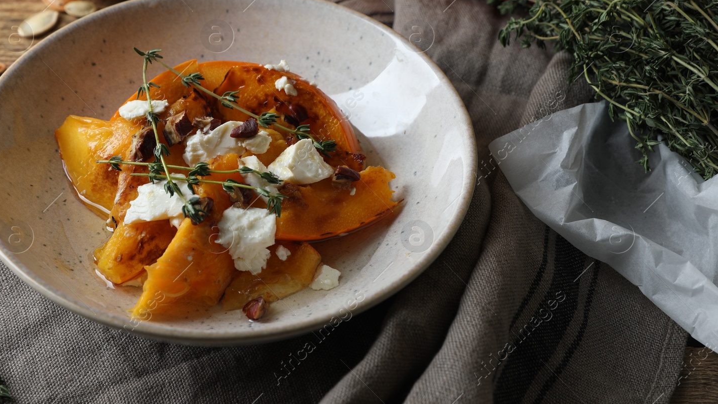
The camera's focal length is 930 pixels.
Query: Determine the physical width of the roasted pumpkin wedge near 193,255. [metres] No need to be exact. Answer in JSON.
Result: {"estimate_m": 0.03}
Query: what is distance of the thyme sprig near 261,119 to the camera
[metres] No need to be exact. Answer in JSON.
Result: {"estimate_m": 0.41}
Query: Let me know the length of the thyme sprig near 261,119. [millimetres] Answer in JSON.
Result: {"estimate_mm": 100}
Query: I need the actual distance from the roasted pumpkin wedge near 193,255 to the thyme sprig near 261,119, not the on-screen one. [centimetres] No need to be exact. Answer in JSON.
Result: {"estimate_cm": 7}
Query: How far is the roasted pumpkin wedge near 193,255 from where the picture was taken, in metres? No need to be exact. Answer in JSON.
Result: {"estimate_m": 0.37}
